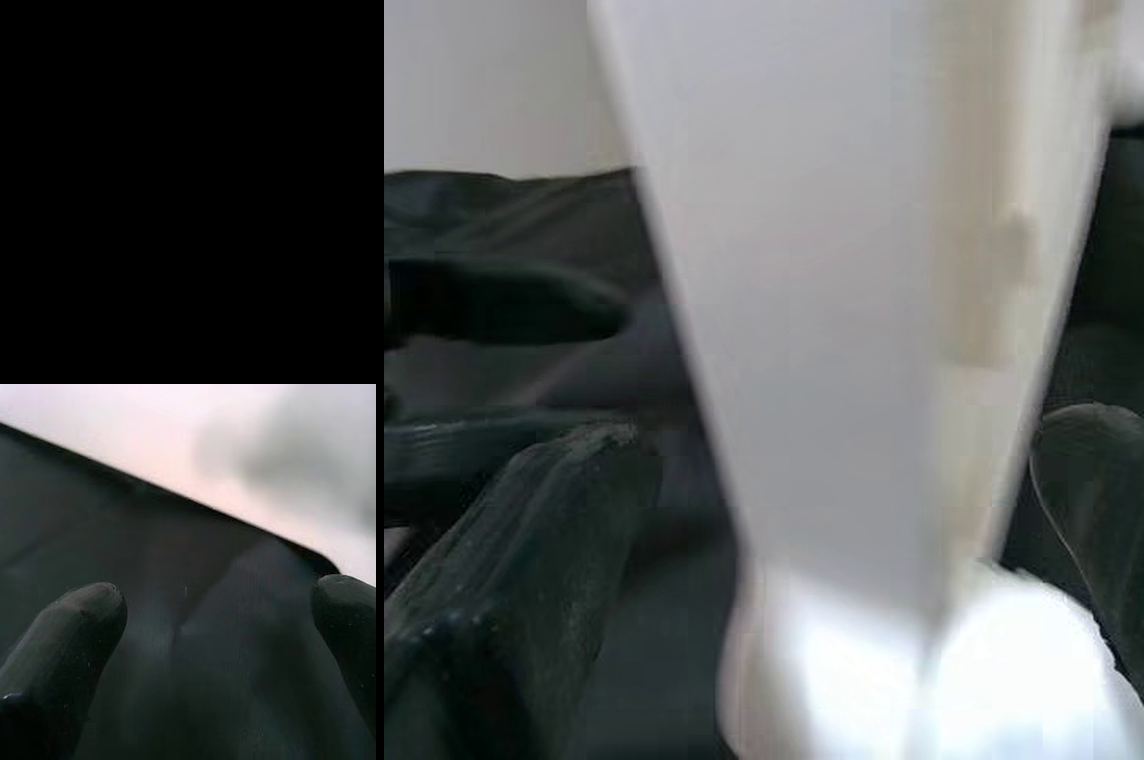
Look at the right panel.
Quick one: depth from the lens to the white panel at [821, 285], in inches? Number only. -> 3.3
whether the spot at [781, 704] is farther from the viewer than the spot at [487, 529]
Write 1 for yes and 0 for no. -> 1
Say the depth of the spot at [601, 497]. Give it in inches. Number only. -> 3.2
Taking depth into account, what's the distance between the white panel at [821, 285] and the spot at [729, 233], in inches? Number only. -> 0.5
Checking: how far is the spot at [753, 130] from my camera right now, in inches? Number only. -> 2.9
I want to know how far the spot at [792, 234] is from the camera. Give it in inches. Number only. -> 3.1
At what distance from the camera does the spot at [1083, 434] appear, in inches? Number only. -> 3.4
